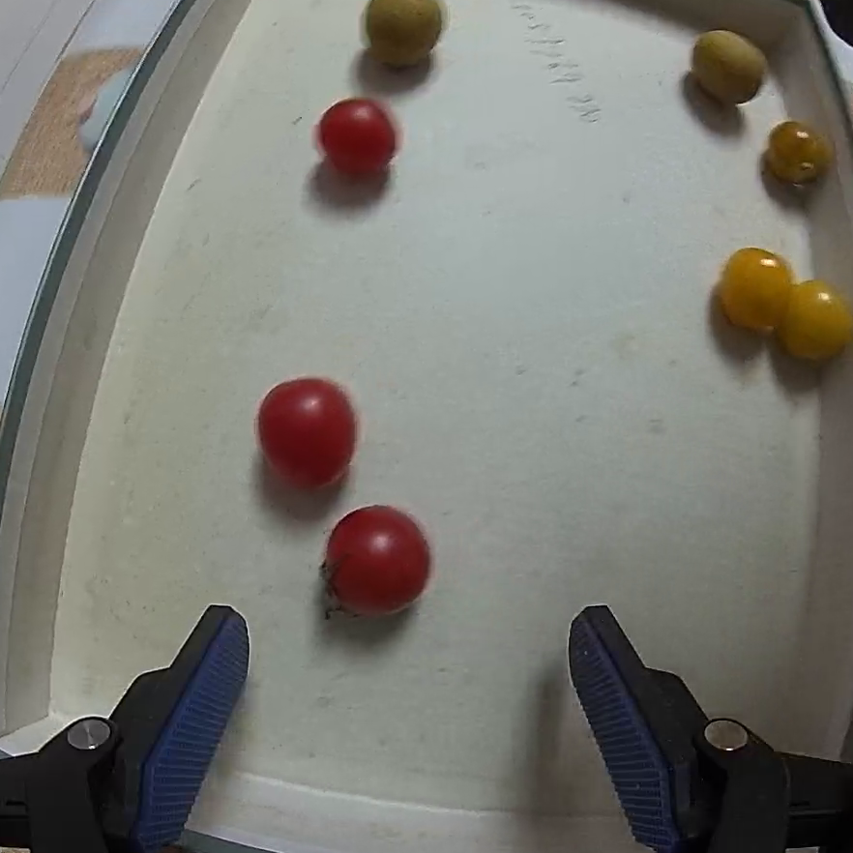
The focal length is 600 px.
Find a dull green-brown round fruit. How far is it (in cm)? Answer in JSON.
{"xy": [403, 23], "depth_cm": 13.7}
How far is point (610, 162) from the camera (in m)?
0.154
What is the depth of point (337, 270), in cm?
14.7
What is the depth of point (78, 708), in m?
0.132
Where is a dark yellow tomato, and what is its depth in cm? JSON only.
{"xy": [797, 151], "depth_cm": 14.3}
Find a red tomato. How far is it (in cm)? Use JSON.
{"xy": [376, 560], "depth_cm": 11.9}
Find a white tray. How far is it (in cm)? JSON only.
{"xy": [829, 207], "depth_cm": 14.5}
